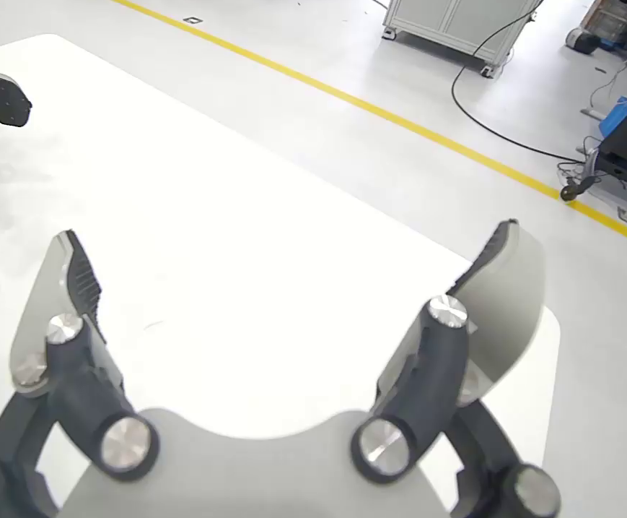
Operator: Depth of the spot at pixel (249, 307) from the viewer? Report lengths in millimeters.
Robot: Measured from the camera, the spot at pixel (249, 307) is 353 mm away.
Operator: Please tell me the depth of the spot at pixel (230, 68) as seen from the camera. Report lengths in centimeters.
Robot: Looking through the camera, the spot at pixel (230, 68) is about 184.3 cm away.
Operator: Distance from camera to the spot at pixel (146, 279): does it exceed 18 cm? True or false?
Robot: True.
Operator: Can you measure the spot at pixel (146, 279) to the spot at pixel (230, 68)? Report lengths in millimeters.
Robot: A straight line from the spot at pixel (146, 279) to the spot at pixel (230, 68) would be 1906 mm long.
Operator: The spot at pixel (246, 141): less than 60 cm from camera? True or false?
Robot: True.
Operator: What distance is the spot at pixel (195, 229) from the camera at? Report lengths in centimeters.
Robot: Looking through the camera, the spot at pixel (195, 229) is about 39.0 cm away.
